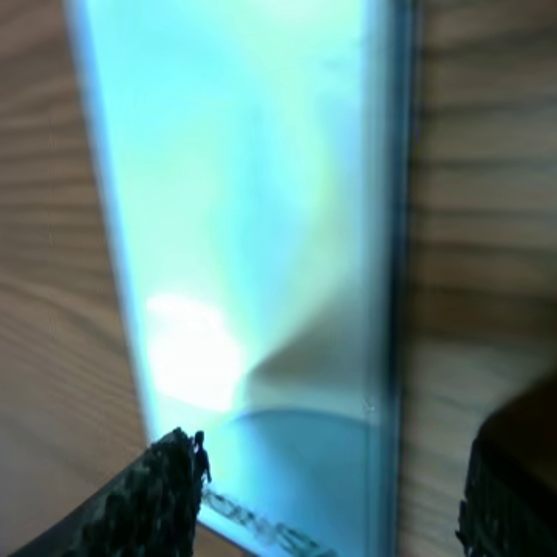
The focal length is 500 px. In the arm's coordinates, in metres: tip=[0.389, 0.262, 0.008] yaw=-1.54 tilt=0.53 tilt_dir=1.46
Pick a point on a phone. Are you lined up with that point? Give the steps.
Phone: pixel (246, 92)
Going straight down, the gripper lands at: (370, 424)
Offset right in the picture ≈ -0.029 m
Offset up in the picture ≈ 0.066 m
Picture right, in the arm's axes = (cos(yaw), sin(yaw)) = (cos(-1.54), sin(-1.54)) = (0.031, -1.000)
Picture up, in the arm's axes = (-sin(yaw), cos(yaw)) = (1.000, 0.031)
Move = offset right · picture right + offset up · picture up = -0.029 · (0.031, -1.000) + 0.066 · (1.000, 0.031) = (0.065, 0.031) m
Target = tip + move = (0.389, 0.262) + (0.065, 0.031) = (0.454, 0.293) m
Distance to move = √(0.065² + 0.031²) = 0.072 m
Lined up (within 0.02 m)? 0.072 ≥ 0.02, so no
